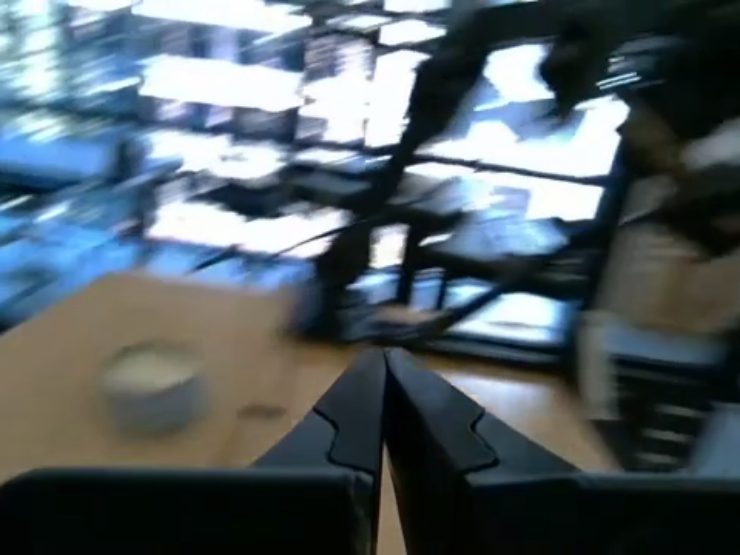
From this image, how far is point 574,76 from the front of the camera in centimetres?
36.5

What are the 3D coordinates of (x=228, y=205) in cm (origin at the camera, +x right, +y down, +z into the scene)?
(-83.7, -42.3, 290.4)

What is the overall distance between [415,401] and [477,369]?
2.282 feet

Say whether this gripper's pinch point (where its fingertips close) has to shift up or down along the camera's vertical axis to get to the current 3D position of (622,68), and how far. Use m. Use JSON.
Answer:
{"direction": "up", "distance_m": 0.163}

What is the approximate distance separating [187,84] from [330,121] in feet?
2.882

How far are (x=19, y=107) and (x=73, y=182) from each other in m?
0.582

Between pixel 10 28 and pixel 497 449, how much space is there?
3797 millimetres

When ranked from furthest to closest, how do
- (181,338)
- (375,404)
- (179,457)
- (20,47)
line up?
(20,47) → (181,338) → (179,457) → (375,404)

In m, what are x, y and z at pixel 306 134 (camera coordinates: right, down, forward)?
(-0.373, -0.820, 2.863)

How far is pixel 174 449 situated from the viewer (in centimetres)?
28.5

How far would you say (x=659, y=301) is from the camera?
2.479 ft

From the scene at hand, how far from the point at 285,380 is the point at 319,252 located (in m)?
0.187

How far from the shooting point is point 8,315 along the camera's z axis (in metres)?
2.294

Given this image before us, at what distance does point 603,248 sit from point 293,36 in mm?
2540

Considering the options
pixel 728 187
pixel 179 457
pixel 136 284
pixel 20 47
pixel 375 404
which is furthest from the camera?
pixel 20 47

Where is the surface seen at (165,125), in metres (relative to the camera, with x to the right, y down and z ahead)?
(-1.220, -0.906, 2.894)

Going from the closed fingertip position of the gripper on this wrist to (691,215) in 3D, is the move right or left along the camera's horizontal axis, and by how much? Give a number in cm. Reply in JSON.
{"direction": "right", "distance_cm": 21.1}

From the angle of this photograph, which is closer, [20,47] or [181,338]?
[181,338]

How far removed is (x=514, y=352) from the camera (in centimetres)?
79.0

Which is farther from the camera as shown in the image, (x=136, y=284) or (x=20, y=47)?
(x=20, y=47)

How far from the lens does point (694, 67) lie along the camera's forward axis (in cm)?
34.0

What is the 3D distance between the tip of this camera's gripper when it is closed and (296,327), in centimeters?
65.8

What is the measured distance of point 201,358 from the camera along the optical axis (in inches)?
15.17

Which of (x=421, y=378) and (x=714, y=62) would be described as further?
(x=714, y=62)

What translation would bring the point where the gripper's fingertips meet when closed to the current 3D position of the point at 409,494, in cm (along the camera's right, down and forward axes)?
(0.4, 1.4, -3.1)

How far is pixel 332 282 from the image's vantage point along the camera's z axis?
2.375 ft

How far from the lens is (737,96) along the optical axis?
33.4 cm
